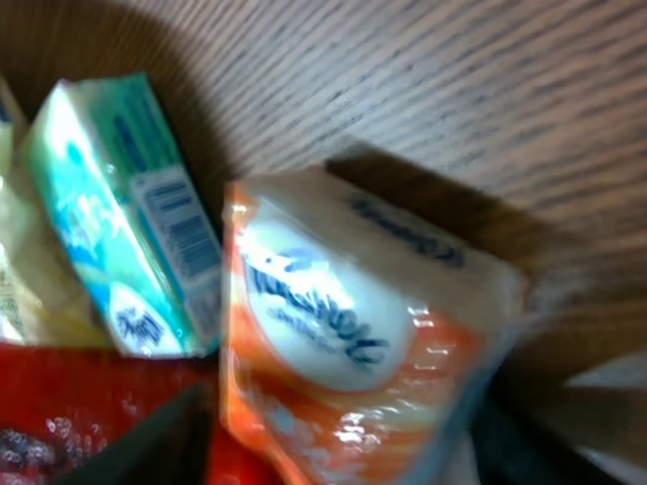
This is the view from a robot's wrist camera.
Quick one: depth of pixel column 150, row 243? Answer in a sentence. It's 111 millimeters away.
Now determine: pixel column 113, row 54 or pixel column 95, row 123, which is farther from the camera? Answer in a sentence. Pixel column 113, row 54, it's more distant.
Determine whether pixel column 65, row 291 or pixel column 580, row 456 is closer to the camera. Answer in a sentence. Pixel column 580, row 456 is closest.
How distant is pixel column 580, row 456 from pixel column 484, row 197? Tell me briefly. Around 43 millimeters.
